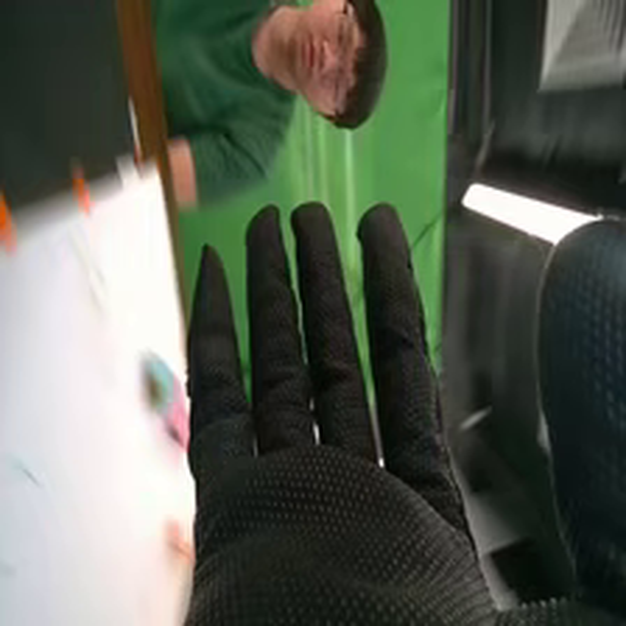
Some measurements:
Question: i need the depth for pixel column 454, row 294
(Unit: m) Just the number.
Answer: 3.93

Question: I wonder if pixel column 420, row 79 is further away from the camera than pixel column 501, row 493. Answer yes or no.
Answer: No

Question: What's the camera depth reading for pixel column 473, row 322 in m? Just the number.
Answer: 3.63

